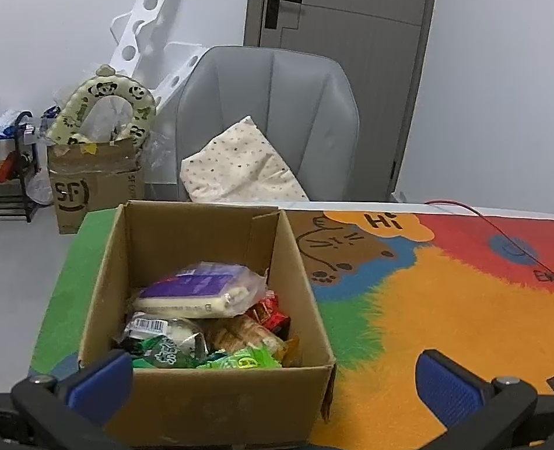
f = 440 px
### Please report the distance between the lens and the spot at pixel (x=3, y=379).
110.0 centimeters

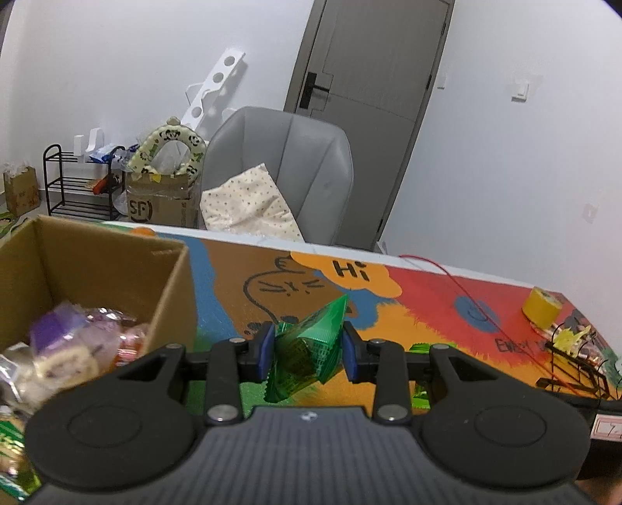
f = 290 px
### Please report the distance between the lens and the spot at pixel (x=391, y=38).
136.6 centimeters

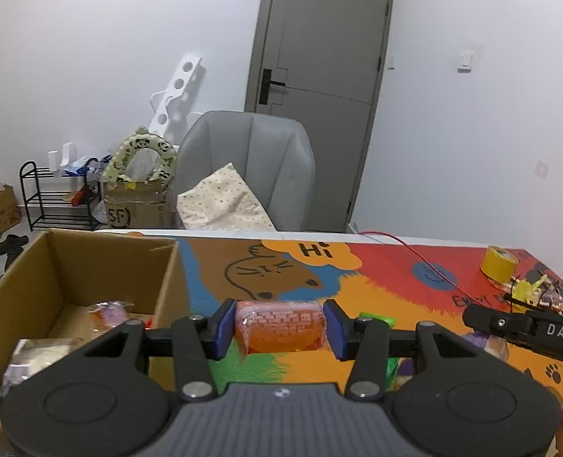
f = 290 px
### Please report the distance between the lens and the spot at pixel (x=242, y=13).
140.6 centimeters

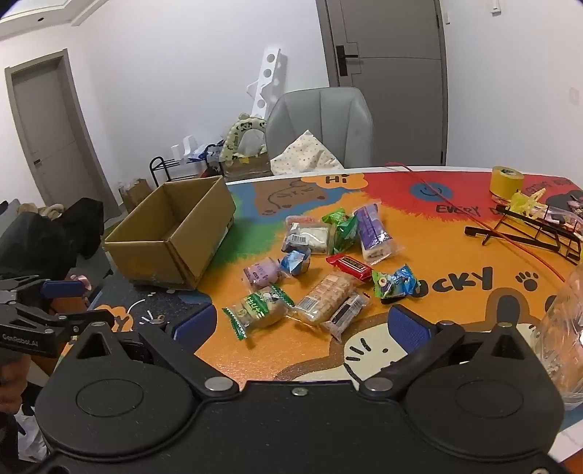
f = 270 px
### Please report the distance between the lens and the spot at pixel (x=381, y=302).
33.0 centimeters

